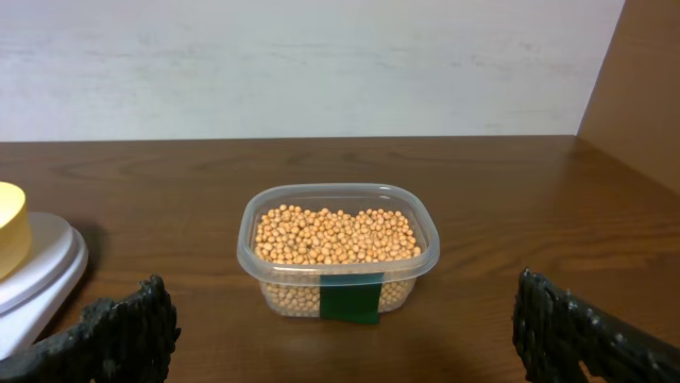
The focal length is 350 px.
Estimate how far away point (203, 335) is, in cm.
27.8
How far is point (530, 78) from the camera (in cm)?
59.5
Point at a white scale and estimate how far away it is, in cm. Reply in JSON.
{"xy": [36, 287], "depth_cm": 27.2}
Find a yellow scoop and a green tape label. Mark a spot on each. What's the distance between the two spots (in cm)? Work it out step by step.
Yellow scoop: at (15, 230), depth ~ 26.6 cm
Green tape label: at (347, 304), depth ~ 27.2 cm
Difference in the image plane ~ 26.6 cm
Depth difference = 27.2 - 26.6 = 0.6 cm
Total distance = sqrt(difference in the image plane**2 + depth difference**2) = sqrt(26.6**2 + 0.6**2) = 26.6 cm
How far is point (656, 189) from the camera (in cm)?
48.4
